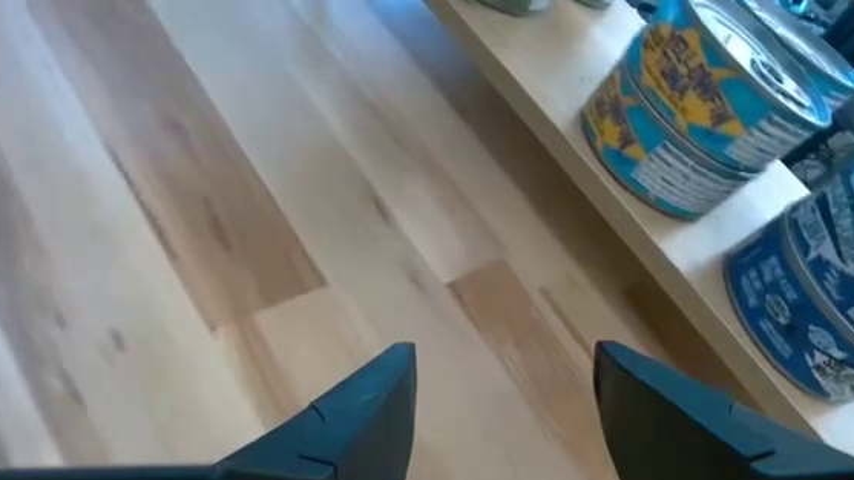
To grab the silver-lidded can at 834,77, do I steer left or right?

Right.

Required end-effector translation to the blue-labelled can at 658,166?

Right: 0.072 metres; up: 0.025 metres; forward: 0.121 metres.

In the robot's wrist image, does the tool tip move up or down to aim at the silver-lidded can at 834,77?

Up.

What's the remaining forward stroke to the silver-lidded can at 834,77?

0.166 metres.

